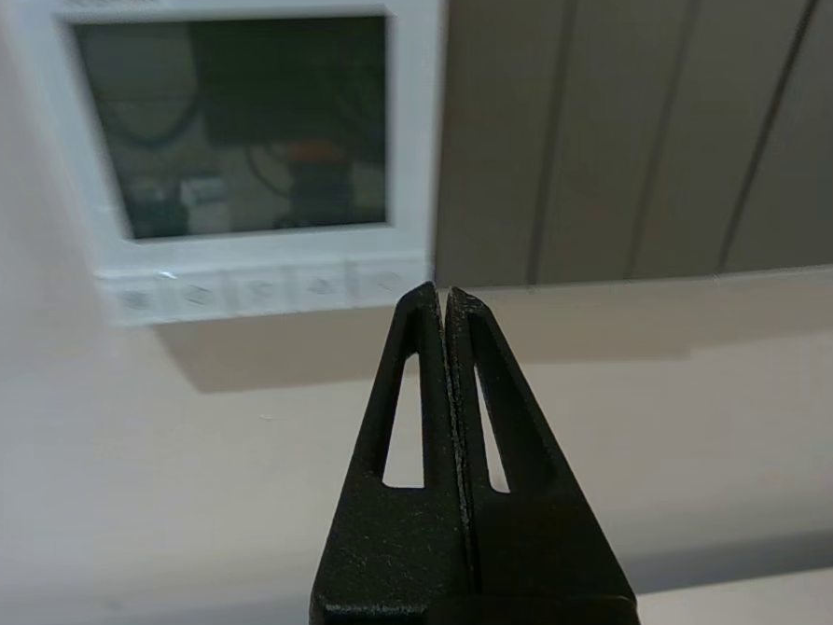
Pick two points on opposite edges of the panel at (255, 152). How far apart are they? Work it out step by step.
True span ~ 8.6 cm
Edges: (55, 152), (435, 152)
Span in the image = 435 - 55 = 380 px
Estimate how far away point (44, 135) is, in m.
0.151
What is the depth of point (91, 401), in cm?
20.4
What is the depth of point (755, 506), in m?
0.300
